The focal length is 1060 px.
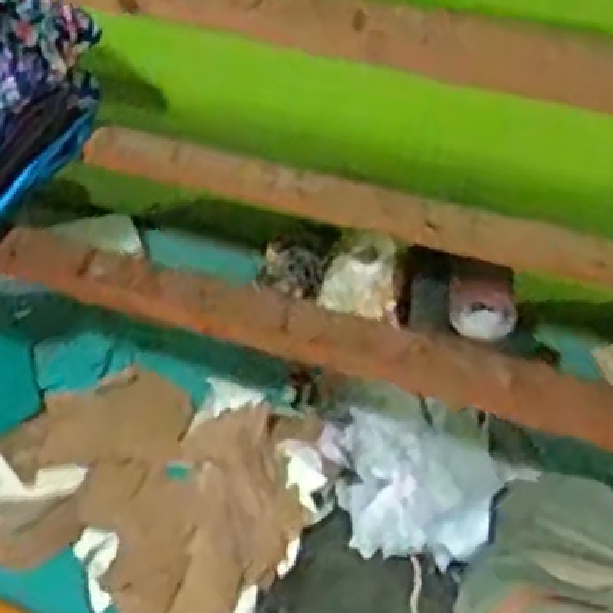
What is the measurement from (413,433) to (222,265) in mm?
350

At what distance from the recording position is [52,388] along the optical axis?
0.978m

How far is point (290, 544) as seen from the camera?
35.03 inches

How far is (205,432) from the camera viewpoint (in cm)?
94.6

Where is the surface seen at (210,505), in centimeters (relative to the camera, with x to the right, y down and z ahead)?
(-8.3, 16.8, 91.7)

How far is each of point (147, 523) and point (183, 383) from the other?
14.0 cm

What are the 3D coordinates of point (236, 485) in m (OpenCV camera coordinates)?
(-0.058, 0.146, 0.892)

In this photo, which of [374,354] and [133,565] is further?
[133,565]

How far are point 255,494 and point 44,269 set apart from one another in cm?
26.5

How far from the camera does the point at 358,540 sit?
0.890 metres

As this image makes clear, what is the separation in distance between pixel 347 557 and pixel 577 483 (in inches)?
7.65

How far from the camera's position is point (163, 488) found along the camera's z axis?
0.927 meters

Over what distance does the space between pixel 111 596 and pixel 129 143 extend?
36.9 cm

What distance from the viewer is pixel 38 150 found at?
786 millimetres

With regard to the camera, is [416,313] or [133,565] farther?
[416,313]

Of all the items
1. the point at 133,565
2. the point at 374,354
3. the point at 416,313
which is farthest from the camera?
the point at 416,313

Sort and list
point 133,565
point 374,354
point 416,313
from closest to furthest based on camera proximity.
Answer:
point 374,354 → point 133,565 → point 416,313

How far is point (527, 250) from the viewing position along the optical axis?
83.7 cm

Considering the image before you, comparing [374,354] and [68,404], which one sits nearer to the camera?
[374,354]

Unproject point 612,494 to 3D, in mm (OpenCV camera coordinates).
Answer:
(244, 149, 902)

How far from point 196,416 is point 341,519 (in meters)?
0.166

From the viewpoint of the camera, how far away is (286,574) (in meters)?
0.889

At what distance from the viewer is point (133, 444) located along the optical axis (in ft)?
3.111
